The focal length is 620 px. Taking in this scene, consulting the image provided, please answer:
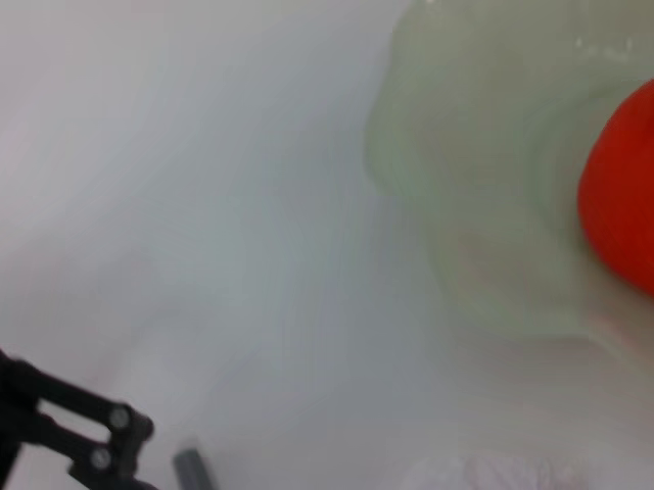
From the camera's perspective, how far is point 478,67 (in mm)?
278

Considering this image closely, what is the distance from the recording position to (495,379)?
0.24 meters

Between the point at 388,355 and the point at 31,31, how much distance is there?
0.35 metres

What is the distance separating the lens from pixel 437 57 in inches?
10.65

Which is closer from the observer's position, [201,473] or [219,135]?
[201,473]

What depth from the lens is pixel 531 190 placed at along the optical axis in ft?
0.89

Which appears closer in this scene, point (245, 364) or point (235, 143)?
point (245, 364)

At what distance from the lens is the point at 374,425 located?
0.25 meters

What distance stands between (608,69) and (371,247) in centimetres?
13.3

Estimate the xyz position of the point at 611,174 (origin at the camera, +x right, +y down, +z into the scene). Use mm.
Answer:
(99, -26, 223)

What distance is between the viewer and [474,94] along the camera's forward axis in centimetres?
27.7

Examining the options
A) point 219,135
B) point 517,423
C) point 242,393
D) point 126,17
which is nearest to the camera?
point 517,423

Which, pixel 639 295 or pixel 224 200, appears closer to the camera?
pixel 639 295

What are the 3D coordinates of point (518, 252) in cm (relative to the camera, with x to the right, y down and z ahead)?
(7.8, 0.3, 26.4)

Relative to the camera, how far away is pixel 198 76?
37.0 centimetres

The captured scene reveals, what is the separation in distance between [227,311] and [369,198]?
0.09 m

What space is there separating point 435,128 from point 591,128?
0.228ft

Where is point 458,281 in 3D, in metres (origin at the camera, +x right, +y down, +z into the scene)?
(0.054, 0.015, 0.267)

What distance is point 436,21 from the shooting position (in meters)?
0.27

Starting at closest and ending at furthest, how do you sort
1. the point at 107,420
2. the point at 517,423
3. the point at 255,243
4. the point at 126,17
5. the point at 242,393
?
the point at 107,420
the point at 517,423
the point at 242,393
the point at 255,243
the point at 126,17

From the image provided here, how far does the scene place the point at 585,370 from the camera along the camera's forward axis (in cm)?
23.7

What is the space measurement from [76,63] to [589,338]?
35.0 cm
